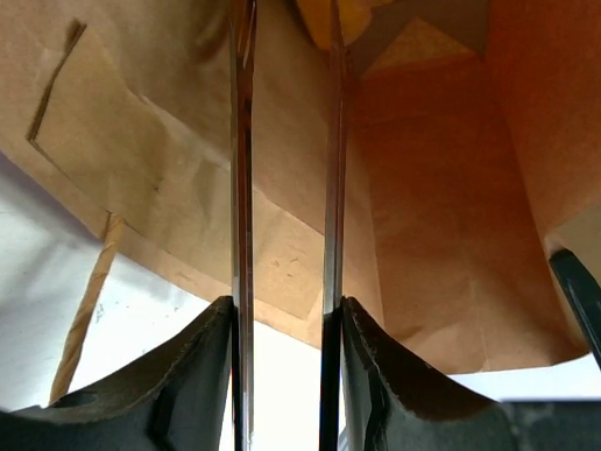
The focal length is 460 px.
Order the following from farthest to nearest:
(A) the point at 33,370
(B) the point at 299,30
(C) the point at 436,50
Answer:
(C) the point at 436,50 → (B) the point at 299,30 → (A) the point at 33,370

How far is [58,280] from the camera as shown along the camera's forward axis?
153 millimetres

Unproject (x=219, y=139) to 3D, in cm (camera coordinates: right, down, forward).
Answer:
(-3.4, -3.6, 19.2)

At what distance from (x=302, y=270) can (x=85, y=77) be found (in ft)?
0.40

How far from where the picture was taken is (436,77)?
1.261ft

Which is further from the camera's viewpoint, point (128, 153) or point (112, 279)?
point (112, 279)

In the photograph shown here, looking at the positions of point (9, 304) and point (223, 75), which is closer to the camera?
point (9, 304)

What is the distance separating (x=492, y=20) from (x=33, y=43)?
33.7cm

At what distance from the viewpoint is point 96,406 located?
2.61 inches

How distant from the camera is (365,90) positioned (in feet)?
1.29

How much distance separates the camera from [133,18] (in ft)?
0.52

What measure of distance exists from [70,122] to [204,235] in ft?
0.23

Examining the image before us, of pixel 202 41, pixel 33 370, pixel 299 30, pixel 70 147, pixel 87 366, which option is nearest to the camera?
pixel 70 147

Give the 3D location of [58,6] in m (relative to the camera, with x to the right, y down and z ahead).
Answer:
(-0.065, -0.059, 0.124)

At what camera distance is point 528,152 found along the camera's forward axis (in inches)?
11.25

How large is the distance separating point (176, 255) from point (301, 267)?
0.06m

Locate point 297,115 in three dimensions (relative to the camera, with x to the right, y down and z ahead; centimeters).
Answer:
(-0.1, -6.4, 26.6)

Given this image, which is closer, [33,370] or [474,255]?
[33,370]

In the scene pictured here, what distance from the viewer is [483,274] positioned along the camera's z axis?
28.3 centimetres

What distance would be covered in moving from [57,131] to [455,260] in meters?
0.24

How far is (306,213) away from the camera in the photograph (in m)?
0.22

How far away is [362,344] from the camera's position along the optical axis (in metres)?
0.10

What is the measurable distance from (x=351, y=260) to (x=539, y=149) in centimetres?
13.0
